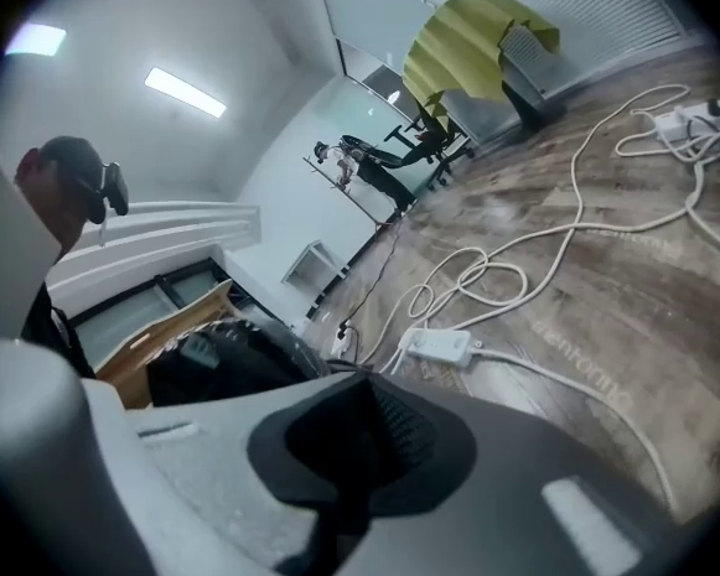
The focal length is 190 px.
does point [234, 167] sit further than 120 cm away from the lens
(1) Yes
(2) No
(1) Yes
